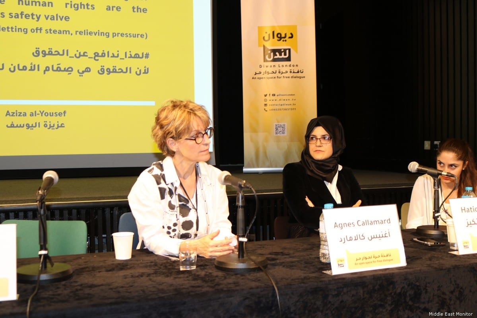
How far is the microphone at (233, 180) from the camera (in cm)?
151.4
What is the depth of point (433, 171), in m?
1.955
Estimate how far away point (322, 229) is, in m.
1.577
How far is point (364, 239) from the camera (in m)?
1.491
